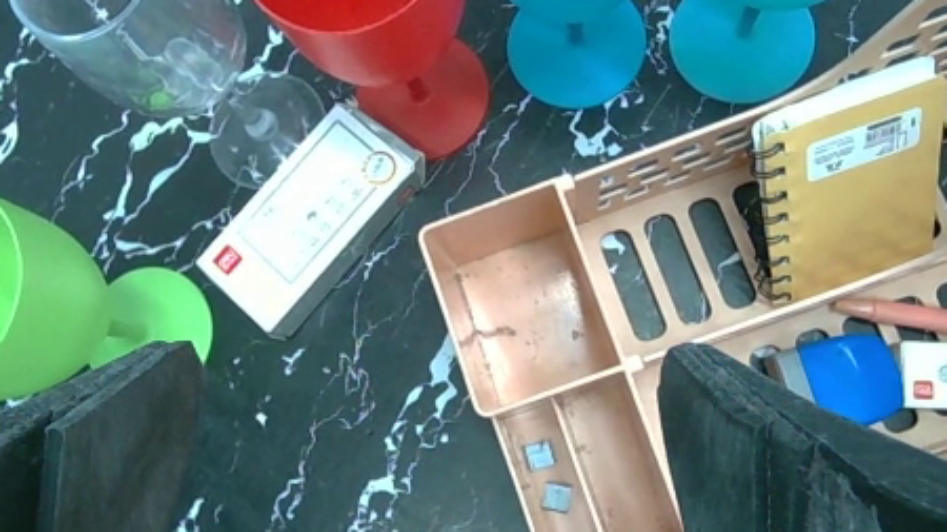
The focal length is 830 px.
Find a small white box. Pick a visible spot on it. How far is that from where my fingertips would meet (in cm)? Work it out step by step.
Where the fingertips would meet: at (421, 357), depth ≈ 14.9 cm
Small white box: at (312, 219), depth ≈ 41.6 cm
Forward = object depth - fingertip depth = 41.6 - 14.9 = 26.7 cm
Right of the fingertips ≈ -6.9 cm
Down from the fingertips ≈ -3.9 cm
Total distance = √(forward² + right² + down²) = √(26.7² + (-6.9)² + (-3.9)²) = 27.9 cm
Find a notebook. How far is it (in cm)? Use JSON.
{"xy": [847, 156], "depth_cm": 35.0}
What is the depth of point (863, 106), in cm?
33.6
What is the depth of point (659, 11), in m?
0.447
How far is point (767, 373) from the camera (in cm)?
40.0
